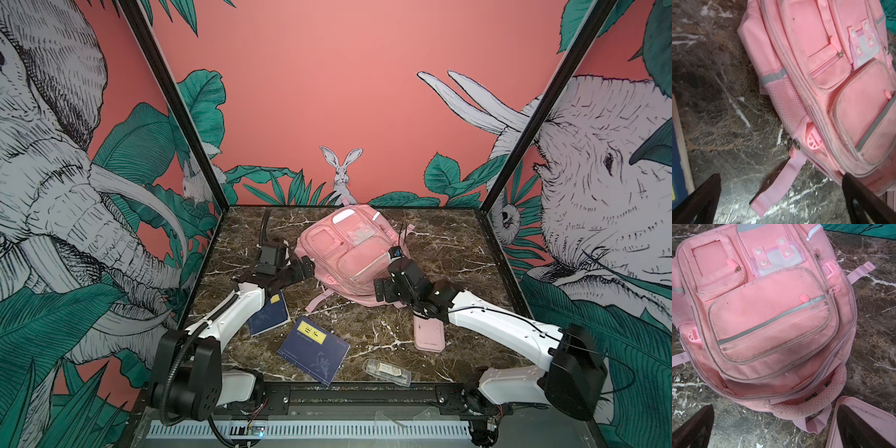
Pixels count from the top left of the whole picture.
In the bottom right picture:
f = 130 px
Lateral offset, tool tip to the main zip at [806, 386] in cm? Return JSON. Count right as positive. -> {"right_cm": 4.9}
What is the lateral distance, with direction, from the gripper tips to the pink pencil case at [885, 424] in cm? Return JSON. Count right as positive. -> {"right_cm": 17.1}
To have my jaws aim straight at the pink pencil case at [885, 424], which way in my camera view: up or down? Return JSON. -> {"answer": "down"}
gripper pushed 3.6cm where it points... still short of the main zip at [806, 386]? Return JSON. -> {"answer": true}
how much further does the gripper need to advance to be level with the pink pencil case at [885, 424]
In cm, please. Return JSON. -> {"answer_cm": 5.3}
